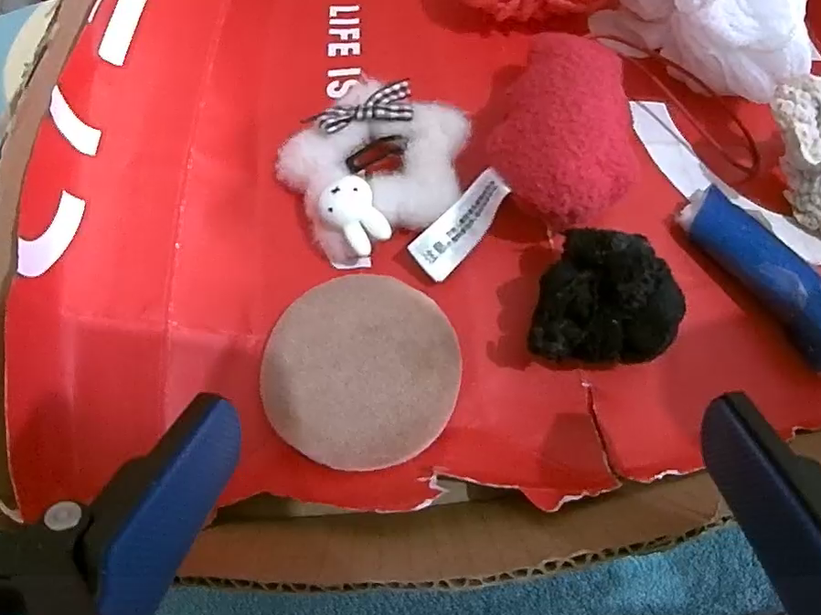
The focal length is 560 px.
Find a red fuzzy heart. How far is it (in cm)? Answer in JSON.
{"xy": [565, 134], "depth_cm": 15.4}
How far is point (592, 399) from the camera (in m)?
0.148
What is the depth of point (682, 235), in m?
0.180
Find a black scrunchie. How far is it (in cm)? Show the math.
Location: (602, 299)
Edge pixels: (599, 365), (621, 232)
Apparent size = sqrt((621 - 599)^2 + (365 - 232)^2) = 135 px
Actual size: about 3.6 cm
Depth = focal length * actual size / apparent size = 560 * 3.6 / 135 = 14.9 cm
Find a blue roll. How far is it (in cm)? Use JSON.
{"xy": [771, 280], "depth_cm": 15.9}
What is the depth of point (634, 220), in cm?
18.1
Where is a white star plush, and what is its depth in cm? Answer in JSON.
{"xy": [368, 162], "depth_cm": 16.9}
